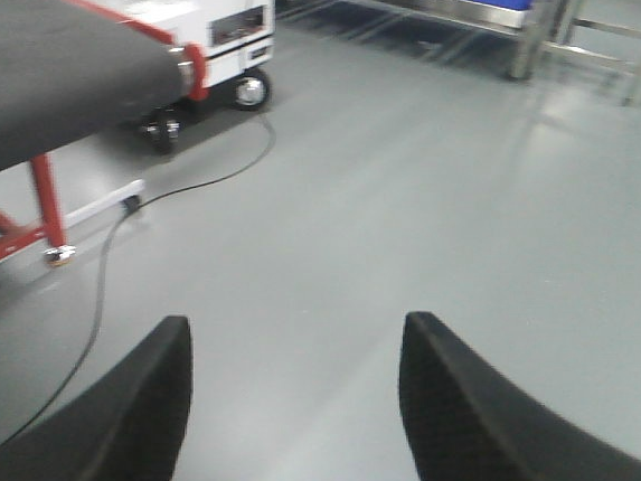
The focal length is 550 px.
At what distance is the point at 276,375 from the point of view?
1325 mm

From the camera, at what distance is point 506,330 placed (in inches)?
58.65

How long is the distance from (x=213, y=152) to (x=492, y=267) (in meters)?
1.114

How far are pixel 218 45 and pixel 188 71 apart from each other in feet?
4.118

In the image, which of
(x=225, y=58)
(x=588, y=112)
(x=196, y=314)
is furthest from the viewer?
(x=588, y=112)

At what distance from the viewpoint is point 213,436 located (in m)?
1.190

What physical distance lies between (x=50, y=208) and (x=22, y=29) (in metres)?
0.758

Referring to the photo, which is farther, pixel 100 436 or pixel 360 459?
pixel 360 459

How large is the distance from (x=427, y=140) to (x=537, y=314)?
100.0cm

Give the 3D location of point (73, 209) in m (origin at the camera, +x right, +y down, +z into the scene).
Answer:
(-0.806, -0.100, 1.781)

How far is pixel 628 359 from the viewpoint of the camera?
1.439m

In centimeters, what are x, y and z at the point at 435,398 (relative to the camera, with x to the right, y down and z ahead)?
(2.0, 2.8, 10.1)

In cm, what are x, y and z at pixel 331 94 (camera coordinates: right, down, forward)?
(5.5, -70.4, 263.6)

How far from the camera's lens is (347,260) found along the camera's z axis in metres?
1.670

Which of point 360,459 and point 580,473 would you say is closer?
point 580,473

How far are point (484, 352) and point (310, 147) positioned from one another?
112.0 centimetres

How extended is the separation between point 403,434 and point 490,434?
1.222 metres

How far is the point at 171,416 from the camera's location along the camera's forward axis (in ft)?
0.332

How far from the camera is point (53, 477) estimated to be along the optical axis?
62 millimetres

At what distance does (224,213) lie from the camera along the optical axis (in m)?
1.820

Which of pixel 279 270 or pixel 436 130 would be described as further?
pixel 436 130

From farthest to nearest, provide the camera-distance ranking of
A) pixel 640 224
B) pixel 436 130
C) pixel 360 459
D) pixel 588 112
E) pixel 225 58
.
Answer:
pixel 588 112 > pixel 436 130 > pixel 225 58 > pixel 640 224 > pixel 360 459

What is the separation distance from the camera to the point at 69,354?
4.353ft
